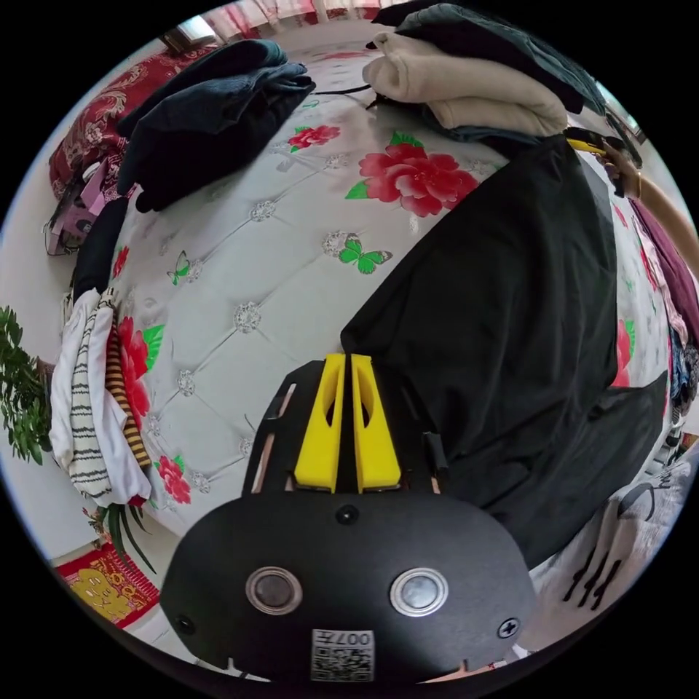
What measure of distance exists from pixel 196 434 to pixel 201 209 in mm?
336

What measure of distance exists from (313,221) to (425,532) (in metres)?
0.26

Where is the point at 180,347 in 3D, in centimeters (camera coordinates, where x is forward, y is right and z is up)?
(21.4, -22.4, 1.0)

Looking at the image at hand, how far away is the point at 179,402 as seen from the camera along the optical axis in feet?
0.69

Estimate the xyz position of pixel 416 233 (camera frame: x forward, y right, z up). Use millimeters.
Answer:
(189, 69, 129)

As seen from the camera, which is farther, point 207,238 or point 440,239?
point 207,238

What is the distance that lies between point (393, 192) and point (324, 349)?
19.9 centimetres

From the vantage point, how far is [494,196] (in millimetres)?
166

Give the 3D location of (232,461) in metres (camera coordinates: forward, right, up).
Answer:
(0.201, -0.142, -0.126)

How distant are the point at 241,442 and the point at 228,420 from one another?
2.9cm

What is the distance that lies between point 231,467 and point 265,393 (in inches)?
4.38

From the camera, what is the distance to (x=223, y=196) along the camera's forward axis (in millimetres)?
219

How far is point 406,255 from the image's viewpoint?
0.603 feet

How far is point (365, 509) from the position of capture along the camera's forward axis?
47 mm

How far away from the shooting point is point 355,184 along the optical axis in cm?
19.9

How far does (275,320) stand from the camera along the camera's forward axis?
0.20 metres

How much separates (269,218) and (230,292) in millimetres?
102

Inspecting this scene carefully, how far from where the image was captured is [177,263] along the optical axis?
222mm

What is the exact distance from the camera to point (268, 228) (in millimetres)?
207
